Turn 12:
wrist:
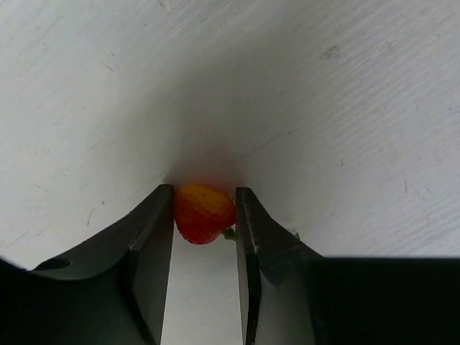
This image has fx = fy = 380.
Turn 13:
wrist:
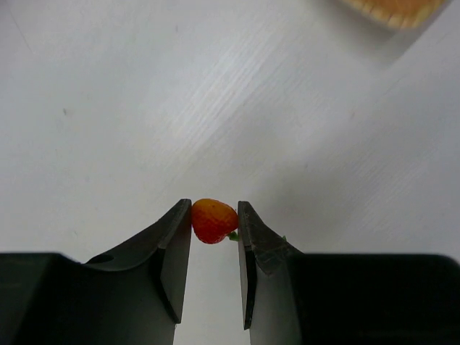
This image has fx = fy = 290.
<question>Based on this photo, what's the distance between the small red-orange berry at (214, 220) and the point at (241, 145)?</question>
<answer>0.164 metres</answer>
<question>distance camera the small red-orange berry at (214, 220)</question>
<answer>0.141 metres</answer>
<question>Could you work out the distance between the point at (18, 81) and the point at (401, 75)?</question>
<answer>0.402 metres</answer>
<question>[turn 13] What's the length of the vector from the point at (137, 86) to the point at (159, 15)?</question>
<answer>0.075 metres</answer>
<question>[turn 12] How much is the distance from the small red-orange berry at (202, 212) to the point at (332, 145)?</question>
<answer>0.054 metres</answer>
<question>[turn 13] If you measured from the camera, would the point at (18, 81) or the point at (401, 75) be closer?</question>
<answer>the point at (401, 75)</answer>
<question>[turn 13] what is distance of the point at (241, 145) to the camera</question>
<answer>0.296 metres</answer>
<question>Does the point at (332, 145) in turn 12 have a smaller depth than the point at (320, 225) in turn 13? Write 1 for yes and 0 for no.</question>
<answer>1</answer>
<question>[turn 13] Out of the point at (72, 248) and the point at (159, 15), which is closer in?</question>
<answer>the point at (159, 15)</answer>
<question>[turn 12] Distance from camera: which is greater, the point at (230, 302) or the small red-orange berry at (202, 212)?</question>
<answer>the point at (230, 302)</answer>
